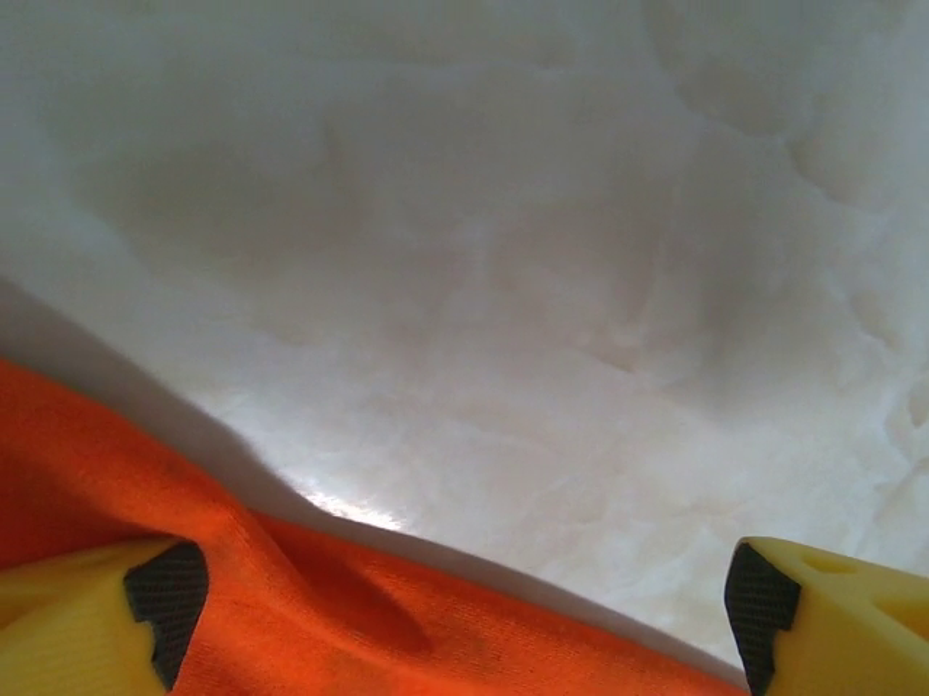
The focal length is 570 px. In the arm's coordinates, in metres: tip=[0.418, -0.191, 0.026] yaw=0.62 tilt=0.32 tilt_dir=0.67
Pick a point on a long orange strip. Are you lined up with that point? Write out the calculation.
Long orange strip: at (311, 612)
Going straight down, the gripper lands at: (440, 516)
Gap right in the image ~ -0.024 m
Gap up in the image ~ -0.011 m
Image right, in the arm's axes = (cos(yaw), sin(yaw)) = (cos(0.62), sin(0.62)) = (0.814, 0.581)
Image up, in the arm's axes = (-sin(yaw), cos(yaw)) = (-0.581, 0.814)
Move = gap right * image right + gap up * image up = -0.024 * (0.814, 0.581) + (-0.011) * (-0.581, 0.814) = (-0.013, -0.023) m
Target = tip + move = (0.418, -0.191) + (-0.013, -0.023) = (0.405, -0.214) m
Length of the move = sqrt((-0.013)**2 + (-0.023)**2) = 0.026 m
Lined up (within 0.02 m)? 0.026 >= 0.02, so no
